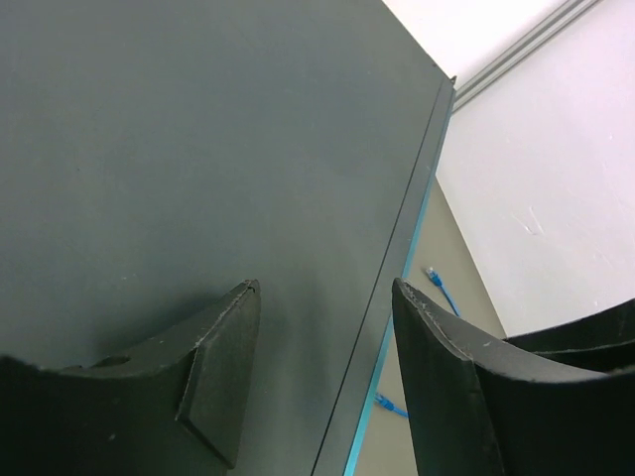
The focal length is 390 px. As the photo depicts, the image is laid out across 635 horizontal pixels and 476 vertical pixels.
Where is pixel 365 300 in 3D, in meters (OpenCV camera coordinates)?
(0.023, 0.033, 0.204)

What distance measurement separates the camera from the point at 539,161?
0.777 meters

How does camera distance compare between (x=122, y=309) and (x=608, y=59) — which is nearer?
(x=122, y=309)

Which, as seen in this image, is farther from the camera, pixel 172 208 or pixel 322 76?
pixel 322 76

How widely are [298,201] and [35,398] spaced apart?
0.536 ft

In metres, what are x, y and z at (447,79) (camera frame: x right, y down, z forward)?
(0.118, -0.150, 0.363)

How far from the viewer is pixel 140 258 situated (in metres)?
0.142

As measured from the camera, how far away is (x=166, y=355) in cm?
7.9

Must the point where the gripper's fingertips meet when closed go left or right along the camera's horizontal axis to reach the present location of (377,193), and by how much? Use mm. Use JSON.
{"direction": "right", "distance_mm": 33}

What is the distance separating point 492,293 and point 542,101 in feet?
1.325

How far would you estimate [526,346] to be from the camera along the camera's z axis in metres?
0.205

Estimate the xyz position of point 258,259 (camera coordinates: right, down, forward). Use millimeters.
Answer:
(-29, 9, 173)

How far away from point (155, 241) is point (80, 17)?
0.332 feet

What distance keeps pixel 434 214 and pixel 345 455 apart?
28.32 inches

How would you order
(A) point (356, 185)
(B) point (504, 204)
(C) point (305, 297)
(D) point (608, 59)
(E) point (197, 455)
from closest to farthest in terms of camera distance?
(E) point (197, 455) → (C) point (305, 297) → (A) point (356, 185) → (D) point (608, 59) → (B) point (504, 204)

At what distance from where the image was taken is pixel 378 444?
52.9cm

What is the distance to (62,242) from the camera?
0.129 metres

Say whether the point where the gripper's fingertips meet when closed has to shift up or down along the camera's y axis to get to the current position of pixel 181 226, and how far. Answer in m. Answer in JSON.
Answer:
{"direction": "up", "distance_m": 0.024}

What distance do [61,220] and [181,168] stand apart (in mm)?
51

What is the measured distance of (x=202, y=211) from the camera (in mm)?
164

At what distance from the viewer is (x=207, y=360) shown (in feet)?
0.283

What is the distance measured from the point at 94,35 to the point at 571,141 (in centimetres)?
81.1

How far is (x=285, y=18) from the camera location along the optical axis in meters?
0.243

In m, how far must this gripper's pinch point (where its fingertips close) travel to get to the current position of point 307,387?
0.049

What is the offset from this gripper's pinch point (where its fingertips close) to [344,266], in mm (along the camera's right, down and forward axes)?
(11, -5, 54)

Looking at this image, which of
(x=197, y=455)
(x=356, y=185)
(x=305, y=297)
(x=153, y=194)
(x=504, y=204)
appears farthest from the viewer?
(x=504, y=204)

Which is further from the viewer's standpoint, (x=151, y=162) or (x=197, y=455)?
(x=151, y=162)
